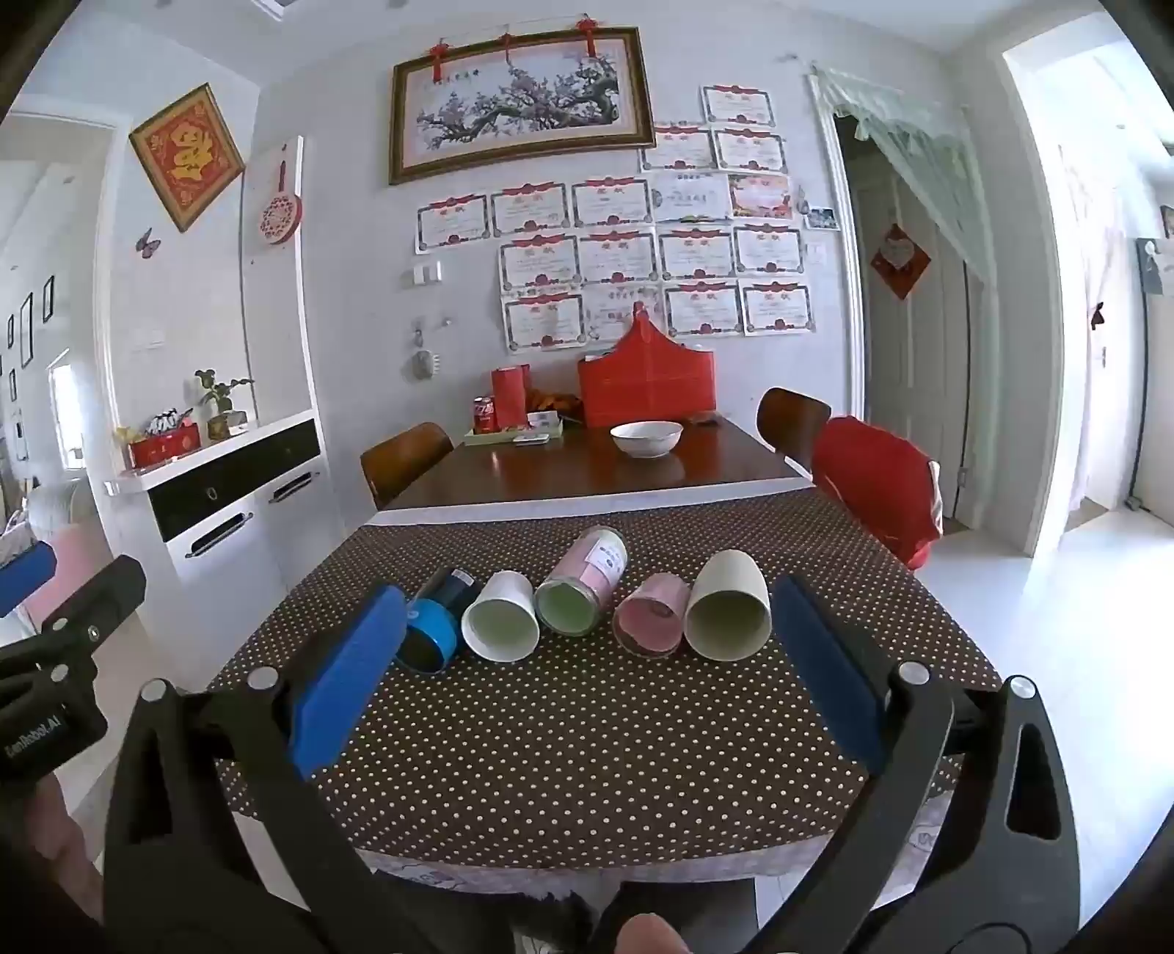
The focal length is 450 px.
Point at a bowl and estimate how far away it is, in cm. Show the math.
Pixel: (642, 445)
Edges: (613, 439), (679, 439)
Span in the image = 679 - 613 = 66 px
Physical span ≈ 14.8 cm
Depth = focal length * physical span / span in the image = 450 * 14.8 / 66 = 100.9 cm
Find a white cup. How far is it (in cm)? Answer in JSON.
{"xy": [499, 627], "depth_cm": 41.8}
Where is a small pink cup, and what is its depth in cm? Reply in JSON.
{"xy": [650, 621], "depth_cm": 41.1}
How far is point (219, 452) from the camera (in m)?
1.037
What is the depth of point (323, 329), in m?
1.515
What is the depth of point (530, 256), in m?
1.448
